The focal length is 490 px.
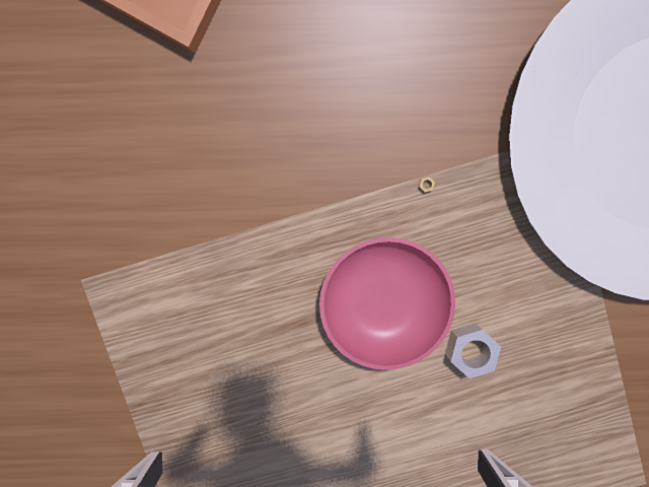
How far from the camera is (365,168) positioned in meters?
0.347

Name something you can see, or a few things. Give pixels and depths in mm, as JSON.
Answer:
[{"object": "bowl", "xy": [387, 303], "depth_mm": 355}, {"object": "nut", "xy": [478, 362], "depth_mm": 356}]

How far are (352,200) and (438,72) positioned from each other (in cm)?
10.6

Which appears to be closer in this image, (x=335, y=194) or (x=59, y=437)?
(x=335, y=194)

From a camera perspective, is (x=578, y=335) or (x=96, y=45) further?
(x=578, y=335)

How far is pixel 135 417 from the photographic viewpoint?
0.370 m

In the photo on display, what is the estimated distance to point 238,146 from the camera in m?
0.345

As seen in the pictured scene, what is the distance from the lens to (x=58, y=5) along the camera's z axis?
1.089 ft

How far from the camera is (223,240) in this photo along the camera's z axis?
1.158 ft

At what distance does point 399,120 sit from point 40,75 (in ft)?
0.823

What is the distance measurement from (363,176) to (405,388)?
16.2cm

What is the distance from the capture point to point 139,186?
0.348m

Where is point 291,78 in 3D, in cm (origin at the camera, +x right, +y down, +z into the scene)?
(-2.3, -11.4, 33.9)

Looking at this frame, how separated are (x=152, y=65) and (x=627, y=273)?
360 mm

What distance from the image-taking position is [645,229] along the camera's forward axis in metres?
0.348

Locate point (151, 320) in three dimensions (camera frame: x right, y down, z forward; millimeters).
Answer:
(-128, 57, 360)

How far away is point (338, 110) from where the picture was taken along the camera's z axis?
1.120 ft
